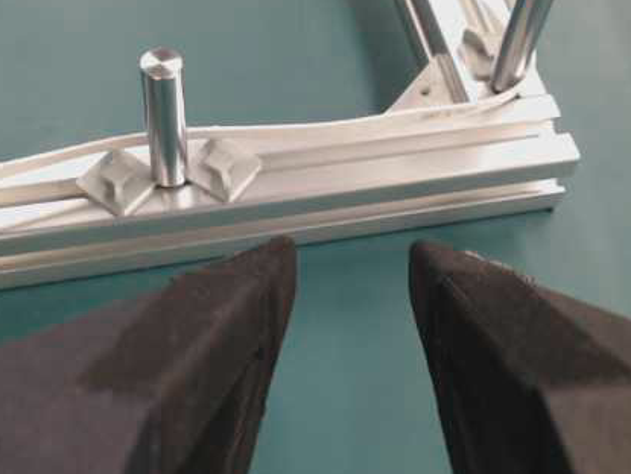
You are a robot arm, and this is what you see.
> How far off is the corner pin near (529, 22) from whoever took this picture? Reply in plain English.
Estimated at 31.5 cm.
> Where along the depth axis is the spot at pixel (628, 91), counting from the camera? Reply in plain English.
It's about 38.8 cm away.
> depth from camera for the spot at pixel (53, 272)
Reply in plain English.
The depth is 31.4 cm.
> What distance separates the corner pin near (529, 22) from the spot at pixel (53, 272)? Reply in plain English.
I'd say 17.5 cm.
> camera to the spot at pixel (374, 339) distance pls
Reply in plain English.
31.6 cm from the camera.
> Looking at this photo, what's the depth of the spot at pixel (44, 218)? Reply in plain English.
I'd say 30.2 cm.
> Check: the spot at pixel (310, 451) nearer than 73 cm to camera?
yes
